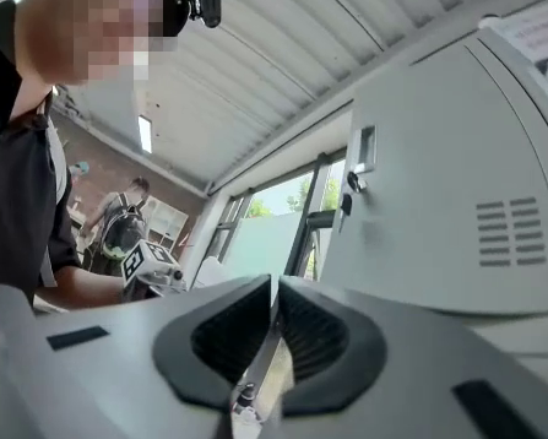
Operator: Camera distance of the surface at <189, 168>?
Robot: Close to 13.0 ft.
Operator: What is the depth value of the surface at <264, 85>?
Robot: 4.8 ft from the camera.
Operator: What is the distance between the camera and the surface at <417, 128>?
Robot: The camera is 0.7 ft from the surface at <417, 128>.
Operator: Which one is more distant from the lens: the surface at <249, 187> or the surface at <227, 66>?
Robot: Farther: the surface at <249, 187>
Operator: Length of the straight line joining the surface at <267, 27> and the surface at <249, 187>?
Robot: I get 7.8 ft.
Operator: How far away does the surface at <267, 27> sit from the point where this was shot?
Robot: It's about 3.1 ft away.
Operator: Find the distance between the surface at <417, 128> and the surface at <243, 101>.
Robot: Approximately 6.5 ft.
